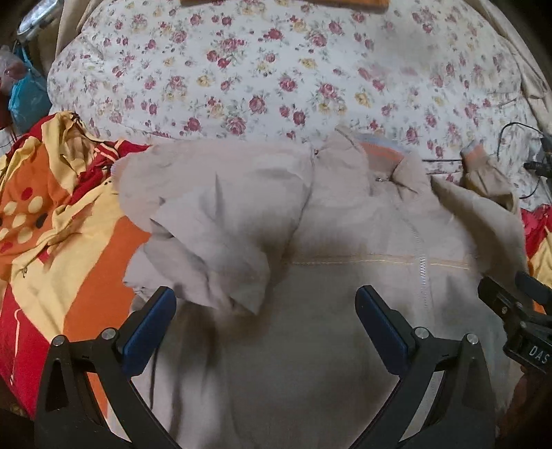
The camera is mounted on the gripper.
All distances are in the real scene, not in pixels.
The vector from pixel <196, 203> to pixel <147, 304> has a length of 2.4 inches.
The nearer to the camera, of pixel <92, 190> and pixel <367, 222>, is pixel <367, 222>.
The z-distance from the camera to pixel <293, 316> is 5.0 inches.
